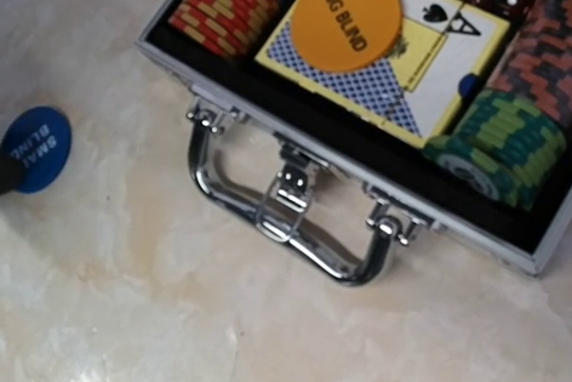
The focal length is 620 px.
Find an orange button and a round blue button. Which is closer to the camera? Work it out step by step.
Orange button: at (345, 20), depth: about 25.7 cm
Round blue button: at (39, 137), depth: about 30.8 cm
Compare the depths: 25.7 < 30.8
Closer to the camera: orange button
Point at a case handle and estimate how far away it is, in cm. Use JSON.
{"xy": [276, 212], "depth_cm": 25.5}
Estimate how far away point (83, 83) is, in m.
0.314
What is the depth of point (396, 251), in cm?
25.2
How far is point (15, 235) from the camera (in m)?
0.294
